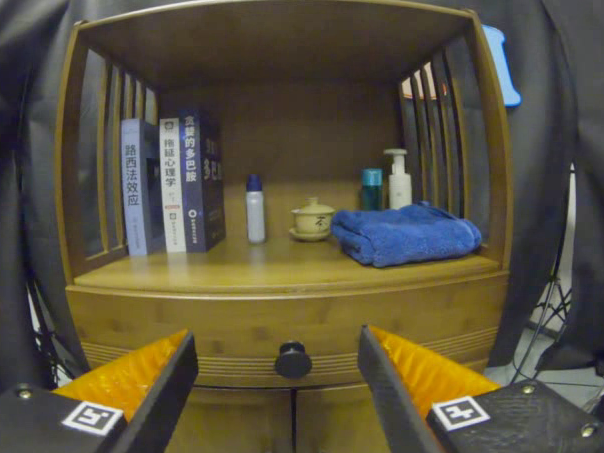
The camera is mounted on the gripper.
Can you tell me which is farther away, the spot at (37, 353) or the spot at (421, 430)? The spot at (37, 353), it's more distant.
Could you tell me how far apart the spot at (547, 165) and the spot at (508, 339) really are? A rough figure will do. About 68 centimeters.
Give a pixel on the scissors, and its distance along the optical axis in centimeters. I can't spot any scissors.
